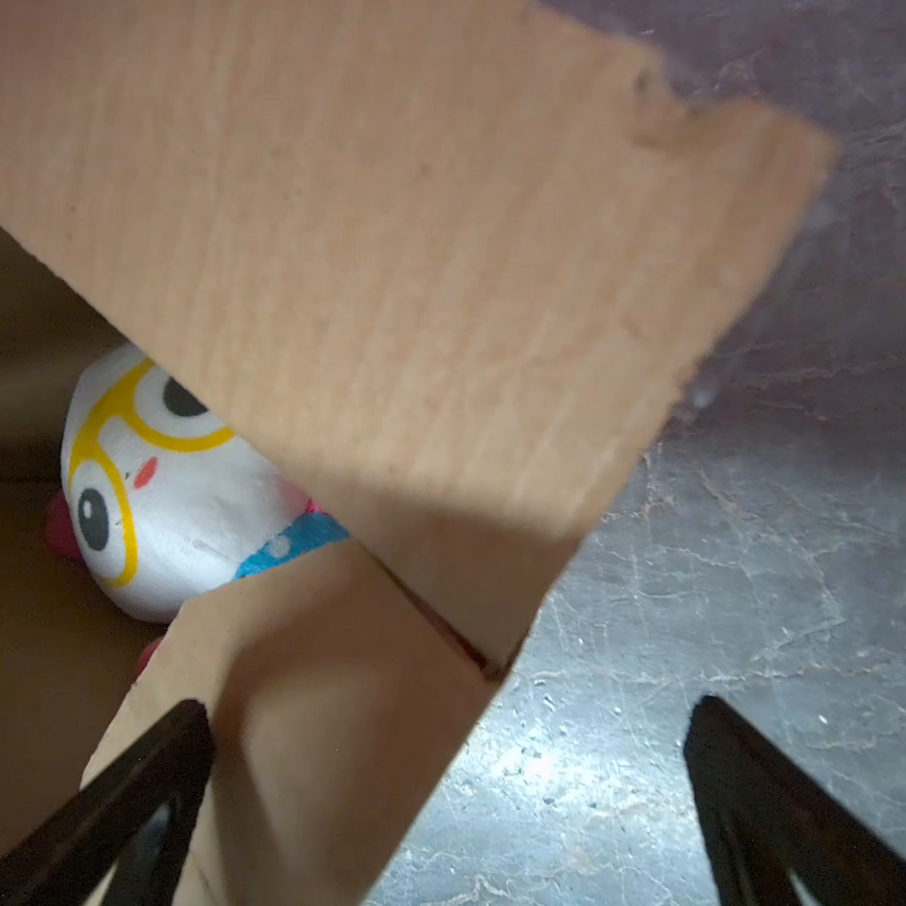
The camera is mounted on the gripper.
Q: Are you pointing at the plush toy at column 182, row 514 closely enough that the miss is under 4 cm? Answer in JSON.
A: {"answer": false}
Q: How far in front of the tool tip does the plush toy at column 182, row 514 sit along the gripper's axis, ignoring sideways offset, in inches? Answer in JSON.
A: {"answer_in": 3.5}
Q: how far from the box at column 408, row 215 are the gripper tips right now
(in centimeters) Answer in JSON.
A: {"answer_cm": 8.3}
